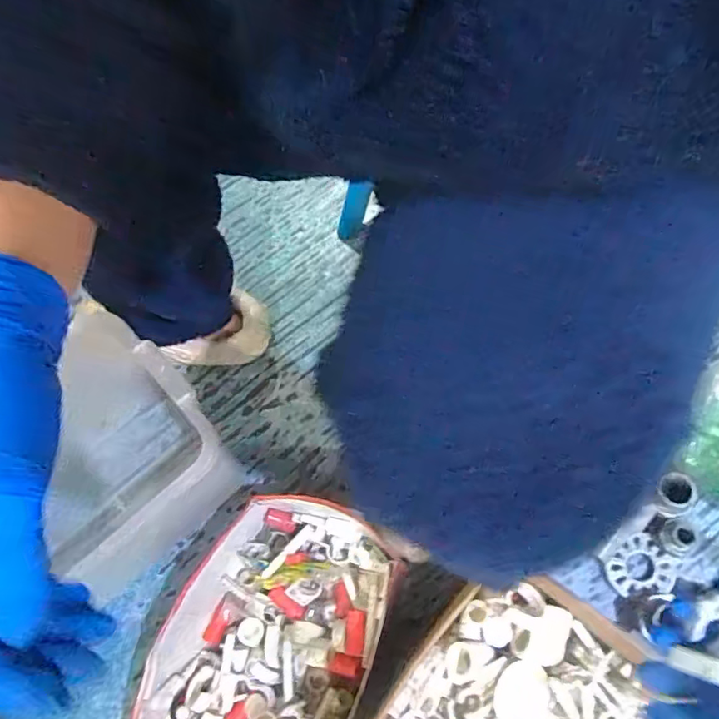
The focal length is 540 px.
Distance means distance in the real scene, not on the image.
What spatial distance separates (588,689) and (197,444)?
0.551m

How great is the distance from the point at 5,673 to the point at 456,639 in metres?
0.419

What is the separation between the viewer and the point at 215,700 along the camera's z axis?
570mm

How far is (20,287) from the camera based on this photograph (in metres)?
0.225

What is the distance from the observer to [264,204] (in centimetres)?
86.6

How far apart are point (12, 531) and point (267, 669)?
48.7cm

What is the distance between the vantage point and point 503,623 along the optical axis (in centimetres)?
49.4

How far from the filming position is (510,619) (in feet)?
1.615

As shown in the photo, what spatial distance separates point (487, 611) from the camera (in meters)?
0.503

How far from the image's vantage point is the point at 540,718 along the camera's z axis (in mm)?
479

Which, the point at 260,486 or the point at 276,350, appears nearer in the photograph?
the point at 260,486

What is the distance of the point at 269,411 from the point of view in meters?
0.733

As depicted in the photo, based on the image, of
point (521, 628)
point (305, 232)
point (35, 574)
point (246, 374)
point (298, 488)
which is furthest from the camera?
point (305, 232)

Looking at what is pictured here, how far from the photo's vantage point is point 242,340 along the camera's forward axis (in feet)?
2.402

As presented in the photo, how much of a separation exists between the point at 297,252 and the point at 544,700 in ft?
2.137

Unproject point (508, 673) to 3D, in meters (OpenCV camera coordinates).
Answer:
(0.141, 0.297, 0.475)

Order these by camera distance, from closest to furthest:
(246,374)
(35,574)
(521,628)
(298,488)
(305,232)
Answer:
1. (35,574)
2. (521,628)
3. (298,488)
4. (246,374)
5. (305,232)

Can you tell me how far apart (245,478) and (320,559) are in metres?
0.150

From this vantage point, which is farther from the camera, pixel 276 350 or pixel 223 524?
pixel 276 350

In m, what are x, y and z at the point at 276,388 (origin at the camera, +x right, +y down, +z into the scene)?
(-0.108, 0.040, 0.744)

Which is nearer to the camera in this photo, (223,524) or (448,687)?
(448,687)

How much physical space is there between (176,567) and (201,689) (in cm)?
14.6

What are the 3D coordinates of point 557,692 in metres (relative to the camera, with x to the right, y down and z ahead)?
(0.185, 0.312, 0.465)
